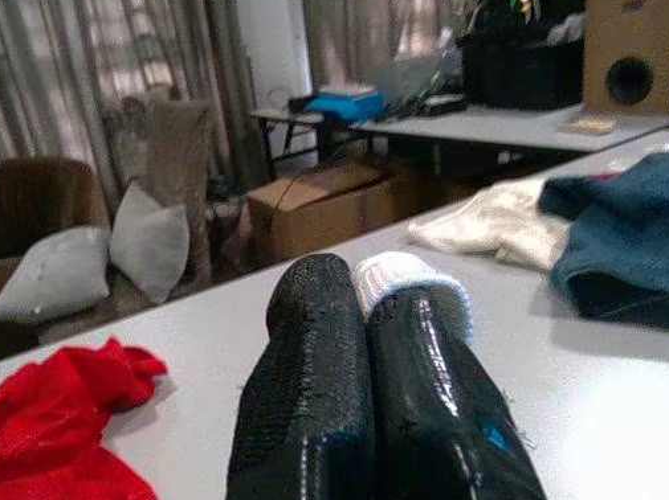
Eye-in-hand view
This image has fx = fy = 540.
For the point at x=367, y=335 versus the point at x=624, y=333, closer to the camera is the point at x=367, y=335.
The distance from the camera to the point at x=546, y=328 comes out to 51.7 centimetres.
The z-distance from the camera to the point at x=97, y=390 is 43.1 centimetres.
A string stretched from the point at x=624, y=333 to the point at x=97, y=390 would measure 45.5 centimetres.
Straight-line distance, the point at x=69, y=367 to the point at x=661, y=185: 59.7 centimetres.
